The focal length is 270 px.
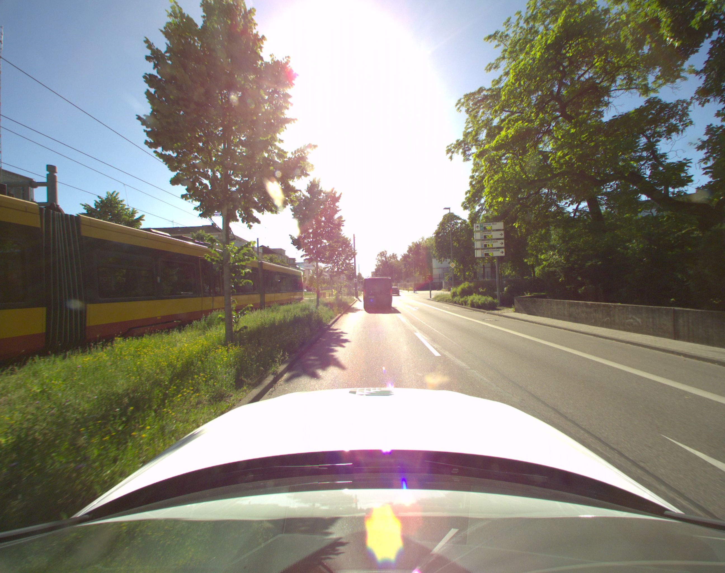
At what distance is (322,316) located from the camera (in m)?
11.8

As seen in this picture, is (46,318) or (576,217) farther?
(576,217)

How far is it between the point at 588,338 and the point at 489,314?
677cm

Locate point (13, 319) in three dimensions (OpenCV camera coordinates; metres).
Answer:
(-6.64, 0.64, 5.08)

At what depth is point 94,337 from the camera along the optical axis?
6543 millimetres

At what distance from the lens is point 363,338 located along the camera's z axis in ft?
26.5

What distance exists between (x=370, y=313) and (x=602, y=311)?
10018mm

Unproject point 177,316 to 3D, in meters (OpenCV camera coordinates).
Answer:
(-6.61, 1.09, 9.42)

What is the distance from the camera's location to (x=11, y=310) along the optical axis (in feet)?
16.4

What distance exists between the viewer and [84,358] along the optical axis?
5.76 meters

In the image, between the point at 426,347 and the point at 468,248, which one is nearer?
the point at 426,347

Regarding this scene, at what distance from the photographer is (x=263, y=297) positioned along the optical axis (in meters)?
17.2

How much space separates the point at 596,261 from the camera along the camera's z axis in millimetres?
10522

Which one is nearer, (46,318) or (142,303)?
(46,318)

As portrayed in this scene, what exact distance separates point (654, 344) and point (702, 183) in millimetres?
4326

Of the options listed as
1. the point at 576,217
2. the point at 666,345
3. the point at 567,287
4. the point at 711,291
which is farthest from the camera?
the point at 576,217

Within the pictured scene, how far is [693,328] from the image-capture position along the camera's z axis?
246 inches

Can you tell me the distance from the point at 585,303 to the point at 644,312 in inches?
79.6

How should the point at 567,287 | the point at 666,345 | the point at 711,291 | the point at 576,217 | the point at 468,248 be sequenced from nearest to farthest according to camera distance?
1. the point at 666,345
2. the point at 711,291
3. the point at 567,287
4. the point at 576,217
5. the point at 468,248

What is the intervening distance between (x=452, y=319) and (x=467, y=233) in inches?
580

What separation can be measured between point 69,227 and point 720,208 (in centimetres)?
2168

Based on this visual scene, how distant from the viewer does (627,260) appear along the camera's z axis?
403 inches

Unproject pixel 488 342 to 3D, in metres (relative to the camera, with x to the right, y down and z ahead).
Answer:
(3.23, 1.50, 7.22)
